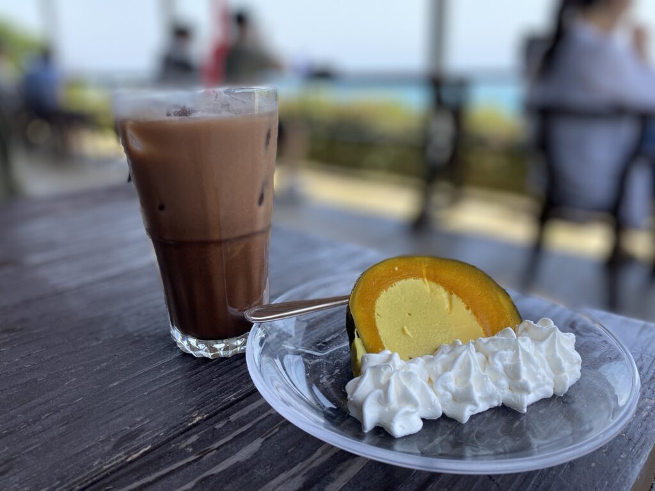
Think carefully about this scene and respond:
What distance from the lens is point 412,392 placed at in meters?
0.45

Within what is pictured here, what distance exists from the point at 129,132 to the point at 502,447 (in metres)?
0.44

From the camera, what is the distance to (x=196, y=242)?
1.88 feet

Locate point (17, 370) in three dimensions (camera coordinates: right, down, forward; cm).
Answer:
(-33, 13, 57)

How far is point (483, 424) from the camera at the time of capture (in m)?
0.45

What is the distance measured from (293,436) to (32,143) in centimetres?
777

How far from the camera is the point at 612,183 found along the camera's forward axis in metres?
2.15

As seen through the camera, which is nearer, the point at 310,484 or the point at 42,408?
the point at 310,484

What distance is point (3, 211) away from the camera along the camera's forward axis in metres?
1.24

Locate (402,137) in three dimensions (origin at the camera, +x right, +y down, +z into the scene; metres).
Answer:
(0.62, -0.90, 4.56)

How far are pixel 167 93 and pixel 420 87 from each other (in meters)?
3.73

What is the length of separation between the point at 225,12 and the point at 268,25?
68 cm

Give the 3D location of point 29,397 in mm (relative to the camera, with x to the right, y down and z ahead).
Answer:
(-287, 146, 524)

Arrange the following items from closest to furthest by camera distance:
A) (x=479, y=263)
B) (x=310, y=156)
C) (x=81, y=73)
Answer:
(x=479, y=263) → (x=310, y=156) → (x=81, y=73)

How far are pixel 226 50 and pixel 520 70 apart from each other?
8.66 feet

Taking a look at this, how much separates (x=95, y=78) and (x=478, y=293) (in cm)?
793

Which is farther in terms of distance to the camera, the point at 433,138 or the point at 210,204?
the point at 433,138

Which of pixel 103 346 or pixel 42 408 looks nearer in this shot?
pixel 42 408

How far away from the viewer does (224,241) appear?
583 mm

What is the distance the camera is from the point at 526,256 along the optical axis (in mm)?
2805

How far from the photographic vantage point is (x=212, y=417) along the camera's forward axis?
0.49 metres

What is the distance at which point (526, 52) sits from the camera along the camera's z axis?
2754mm

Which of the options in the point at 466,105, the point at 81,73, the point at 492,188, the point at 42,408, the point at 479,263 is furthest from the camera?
the point at 81,73
